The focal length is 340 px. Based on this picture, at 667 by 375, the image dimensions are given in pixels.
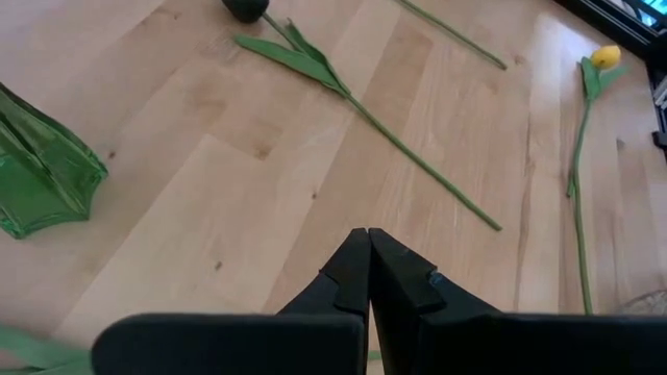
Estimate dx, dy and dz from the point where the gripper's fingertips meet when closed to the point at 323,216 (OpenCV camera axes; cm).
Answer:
(-2.0, 0.0, 14.7)

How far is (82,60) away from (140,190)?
110 mm

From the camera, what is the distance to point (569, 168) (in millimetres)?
394

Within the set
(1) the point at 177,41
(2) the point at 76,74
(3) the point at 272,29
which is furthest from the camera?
(3) the point at 272,29

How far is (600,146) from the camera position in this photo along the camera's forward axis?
43.8cm

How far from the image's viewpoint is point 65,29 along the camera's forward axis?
24.4 centimetres

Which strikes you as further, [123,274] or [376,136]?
[376,136]

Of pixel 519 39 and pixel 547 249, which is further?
pixel 519 39

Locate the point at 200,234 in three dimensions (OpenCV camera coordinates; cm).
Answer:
(-8.8, 2.9, 22.0)

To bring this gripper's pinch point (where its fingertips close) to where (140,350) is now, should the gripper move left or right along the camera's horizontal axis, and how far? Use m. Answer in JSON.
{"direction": "left", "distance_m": 0.031}

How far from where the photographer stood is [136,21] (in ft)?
0.880

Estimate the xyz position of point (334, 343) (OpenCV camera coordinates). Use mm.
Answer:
(0, 16, 34)

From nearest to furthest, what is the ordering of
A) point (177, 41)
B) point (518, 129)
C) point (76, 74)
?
point (76, 74)
point (177, 41)
point (518, 129)

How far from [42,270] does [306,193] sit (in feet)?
0.537

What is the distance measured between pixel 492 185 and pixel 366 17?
22.9 centimetres

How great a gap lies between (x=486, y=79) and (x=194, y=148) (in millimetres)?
346

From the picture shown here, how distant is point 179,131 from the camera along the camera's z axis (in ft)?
0.800

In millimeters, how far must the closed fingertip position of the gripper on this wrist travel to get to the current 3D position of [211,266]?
141

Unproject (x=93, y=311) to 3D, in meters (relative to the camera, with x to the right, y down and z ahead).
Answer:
(-0.133, 0.067, 0.183)

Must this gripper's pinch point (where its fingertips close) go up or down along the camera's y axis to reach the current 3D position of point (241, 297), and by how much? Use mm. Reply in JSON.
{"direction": "down", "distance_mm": 48}

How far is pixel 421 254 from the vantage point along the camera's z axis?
27.3 cm

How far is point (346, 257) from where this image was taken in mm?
81

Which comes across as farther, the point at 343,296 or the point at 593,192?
the point at 593,192

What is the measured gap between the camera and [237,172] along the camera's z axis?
0.247 meters

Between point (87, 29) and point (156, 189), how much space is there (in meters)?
0.141

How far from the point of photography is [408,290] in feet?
0.218

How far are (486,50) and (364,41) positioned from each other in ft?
0.601
